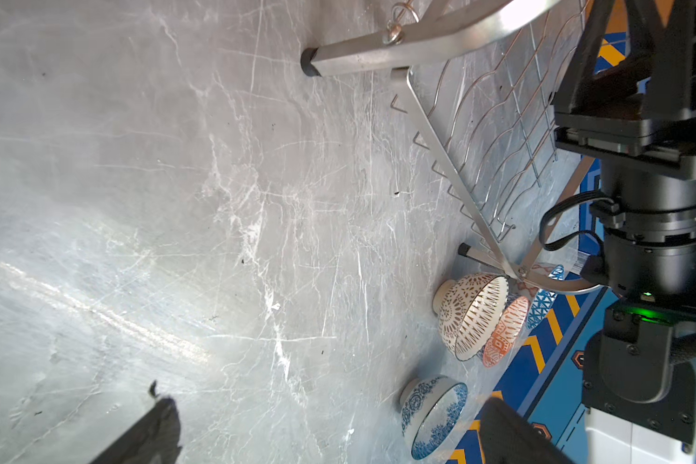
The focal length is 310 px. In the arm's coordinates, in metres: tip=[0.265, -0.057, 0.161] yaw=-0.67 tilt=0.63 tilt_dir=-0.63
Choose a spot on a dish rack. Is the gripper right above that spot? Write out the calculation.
Dish rack: pixel (484, 116)
Where the gripper would land: (191, 236)
Gap right in the picture ≈ 0.313 m
Gap up in the picture ≈ 0.054 m
Picture right, in the arm's axes = (cos(yaw), sin(yaw)) = (cos(-0.67), sin(-0.67)) = (0.784, -0.621)
Picture up, in the arm's axes = (-sin(yaw), cos(yaw)) = (0.621, 0.784)
Move = gap right · picture right + gap up · picture up = 0.313 · (0.784, -0.621) + 0.054 · (0.621, 0.784) = (0.279, -0.152) m
New position = tip + move = (0.265, -0.057) + (0.279, -0.152) = (0.544, -0.209) m
Length of the move = √(0.279² + (-0.152)²) = 0.318 m
Lined up (within 0.02 m)? 0.318 ≥ 0.02, so no
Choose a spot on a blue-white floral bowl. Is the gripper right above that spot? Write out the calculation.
Blue-white floral bowl: pixel (434, 397)
Where the gripper would land: (191, 236)
Gap right in the picture ≈ 0.246 m
Gap up in the picture ≈ -0.268 m
Picture right, in the arm's axes = (cos(yaw), sin(yaw)) = (cos(-0.67), sin(-0.67)) = (0.784, -0.621)
Picture up, in the arm's axes = (-sin(yaw), cos(yaw)) = (0.621, 0.784)
Move = gap right · picture right + gap up · picture up = 0.246 · (0.784, -0.621) + (-0.268) · (0.621, 0.784) = (0.026, -0.363) m
New position = tip + move = (0.265, -0.057) + (0.026, -0.363) = (0.291, -0.420) m
Length of the move = √(0.026² + (-0.363)²) = 0.364 m
Lined up (within 0.02 m)? 0.364 ≥ 0.02, so no
